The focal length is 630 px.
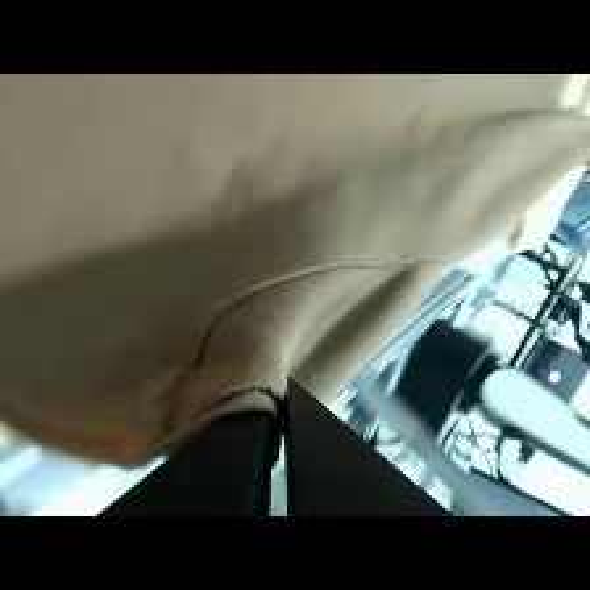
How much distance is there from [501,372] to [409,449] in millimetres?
207

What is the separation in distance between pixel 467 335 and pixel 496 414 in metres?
0.097

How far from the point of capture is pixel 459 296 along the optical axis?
2.755ft

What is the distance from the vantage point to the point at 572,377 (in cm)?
308.1

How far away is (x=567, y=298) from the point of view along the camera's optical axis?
2.795m

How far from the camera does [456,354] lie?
73.5cm

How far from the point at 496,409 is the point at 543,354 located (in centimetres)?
262.6

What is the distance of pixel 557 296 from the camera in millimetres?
2791

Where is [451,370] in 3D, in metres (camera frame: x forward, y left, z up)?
(0.731, -0.204, -0.075)

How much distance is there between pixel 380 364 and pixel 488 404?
15.2 cm

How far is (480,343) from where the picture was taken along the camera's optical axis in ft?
2.430

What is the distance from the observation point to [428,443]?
571 mm

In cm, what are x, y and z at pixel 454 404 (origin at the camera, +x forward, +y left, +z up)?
(73.1, -20.8, -11.5)

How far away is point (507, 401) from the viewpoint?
2.338 feet

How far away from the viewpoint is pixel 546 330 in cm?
294.6

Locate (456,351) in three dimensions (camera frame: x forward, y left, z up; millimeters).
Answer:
(736, -212, -54)
